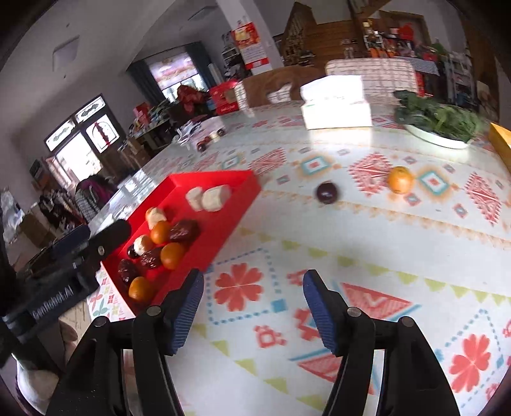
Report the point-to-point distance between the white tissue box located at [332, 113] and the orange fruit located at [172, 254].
around 37.0 cm
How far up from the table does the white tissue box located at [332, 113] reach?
around 5.2 cm
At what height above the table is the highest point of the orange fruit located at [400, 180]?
around 3.0 cm
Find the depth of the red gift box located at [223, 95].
around 238.7 cm
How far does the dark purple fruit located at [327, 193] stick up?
around 2.2 cm
